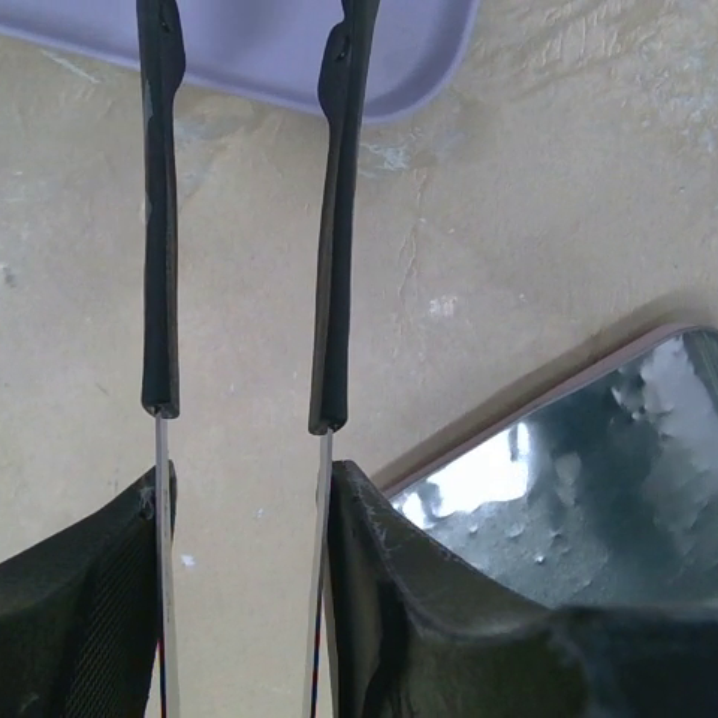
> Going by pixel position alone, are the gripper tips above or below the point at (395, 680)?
above
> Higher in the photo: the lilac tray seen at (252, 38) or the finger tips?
the lilac tray seen at (252, 38)
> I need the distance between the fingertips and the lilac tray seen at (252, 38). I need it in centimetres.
14.7 centimetres
